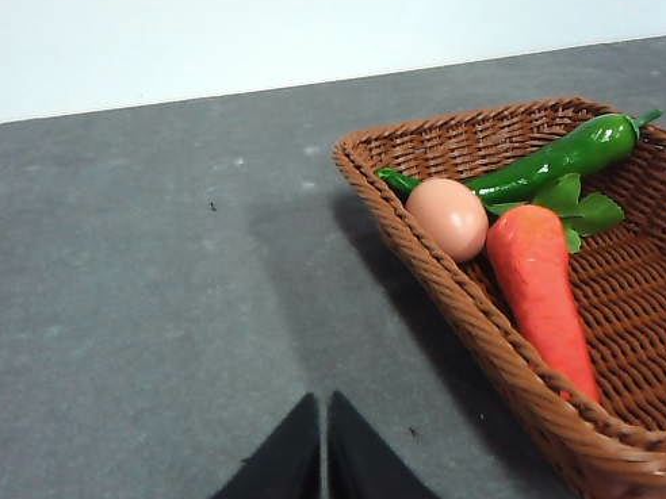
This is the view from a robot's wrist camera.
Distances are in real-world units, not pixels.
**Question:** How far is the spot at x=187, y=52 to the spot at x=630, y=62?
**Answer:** 49.8 cm

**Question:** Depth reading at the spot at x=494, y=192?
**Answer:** 39.2 cm

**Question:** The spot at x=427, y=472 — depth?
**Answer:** 25.5 cm

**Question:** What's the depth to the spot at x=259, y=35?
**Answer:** 67.7 cm

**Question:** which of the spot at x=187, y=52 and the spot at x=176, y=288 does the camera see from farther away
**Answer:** the spot at x=187, y=52

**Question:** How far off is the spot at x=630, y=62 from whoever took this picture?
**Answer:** 71.5 cm

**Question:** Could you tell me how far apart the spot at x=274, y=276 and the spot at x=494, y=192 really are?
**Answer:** 15.0 cm

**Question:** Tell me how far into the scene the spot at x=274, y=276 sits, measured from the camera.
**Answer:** 38.6 cm

